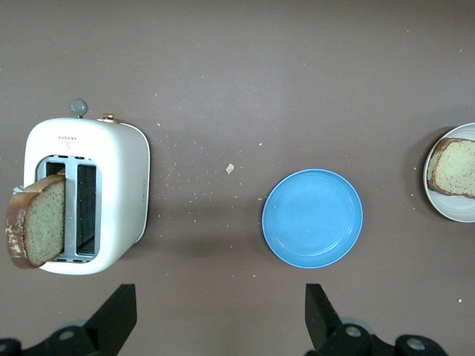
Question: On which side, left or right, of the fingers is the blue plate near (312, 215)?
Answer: right

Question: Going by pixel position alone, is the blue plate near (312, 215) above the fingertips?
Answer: yes

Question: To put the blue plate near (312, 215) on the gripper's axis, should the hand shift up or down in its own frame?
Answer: down

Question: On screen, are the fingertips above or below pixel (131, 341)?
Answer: above

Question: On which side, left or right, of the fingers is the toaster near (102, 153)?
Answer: left

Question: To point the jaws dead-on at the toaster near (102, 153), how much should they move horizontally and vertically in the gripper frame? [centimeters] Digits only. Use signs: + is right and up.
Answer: (-17.6, 7.9)

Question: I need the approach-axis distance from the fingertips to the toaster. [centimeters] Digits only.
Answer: 23.1

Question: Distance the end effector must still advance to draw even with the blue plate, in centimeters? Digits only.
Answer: 40.8

